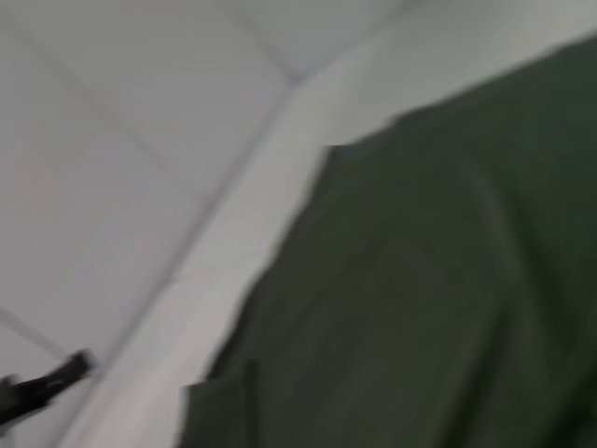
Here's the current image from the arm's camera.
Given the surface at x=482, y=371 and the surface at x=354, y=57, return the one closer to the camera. The surface at x=482, y=371
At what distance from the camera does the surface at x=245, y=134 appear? 1.218 metres
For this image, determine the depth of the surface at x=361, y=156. 0.842 metres
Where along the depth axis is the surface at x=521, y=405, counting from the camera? 0.362 metres
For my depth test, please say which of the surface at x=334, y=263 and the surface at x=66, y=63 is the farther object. The surface at x=66, y=63
